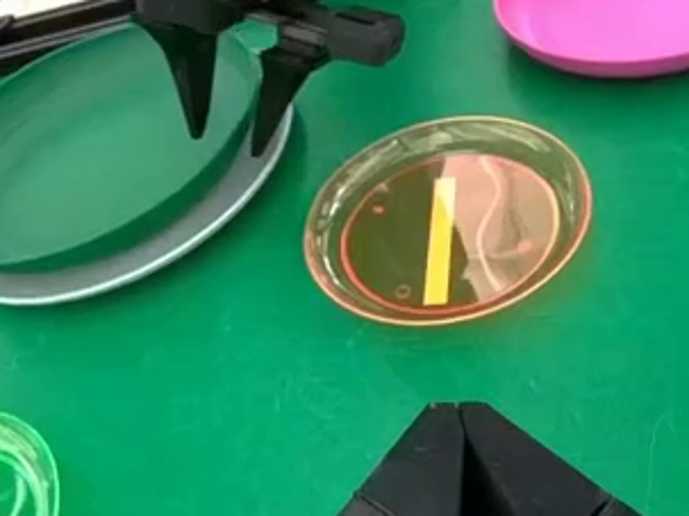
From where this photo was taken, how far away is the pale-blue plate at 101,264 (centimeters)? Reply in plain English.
45 cm.
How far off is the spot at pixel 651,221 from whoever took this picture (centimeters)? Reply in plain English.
I'd estimate 37 cm.
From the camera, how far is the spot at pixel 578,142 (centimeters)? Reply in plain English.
43 cm.
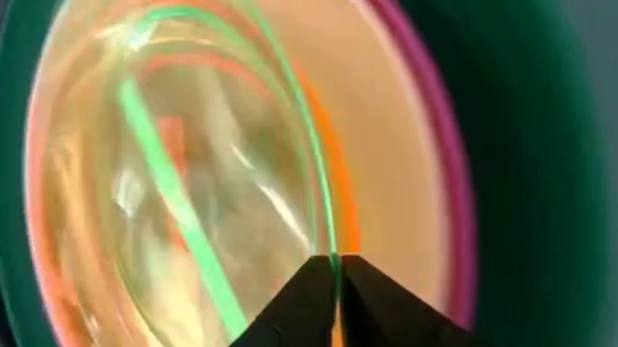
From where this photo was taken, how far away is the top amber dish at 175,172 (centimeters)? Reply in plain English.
15 cm.
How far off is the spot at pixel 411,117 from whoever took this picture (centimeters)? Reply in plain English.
I'd estimate 12 cm.
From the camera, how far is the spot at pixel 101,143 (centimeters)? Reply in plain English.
17 cm.
